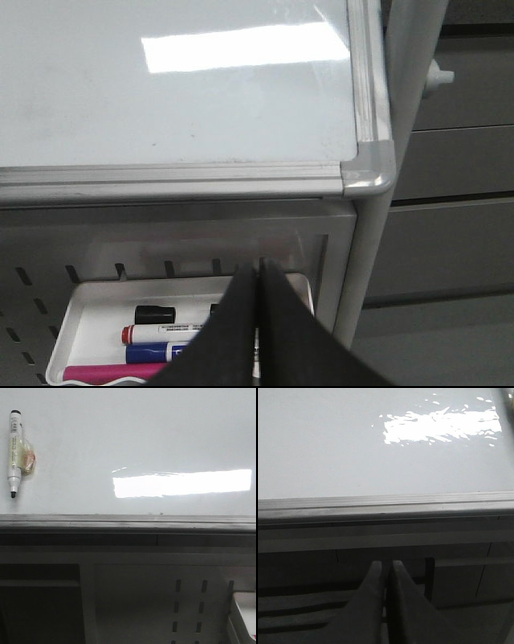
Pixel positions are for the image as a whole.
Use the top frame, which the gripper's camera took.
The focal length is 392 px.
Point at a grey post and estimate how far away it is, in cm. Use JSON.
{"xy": [367, 242], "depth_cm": 29.8}
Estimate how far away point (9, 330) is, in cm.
37.9
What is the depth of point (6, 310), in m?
0.36
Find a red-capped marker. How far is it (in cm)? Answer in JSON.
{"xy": [160, 334], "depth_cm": 31.3}
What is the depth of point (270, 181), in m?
0.22
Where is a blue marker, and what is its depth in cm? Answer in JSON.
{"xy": [156, 352], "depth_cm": 30.2}
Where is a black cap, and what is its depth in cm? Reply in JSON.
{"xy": [155, 314], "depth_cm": 32.8}
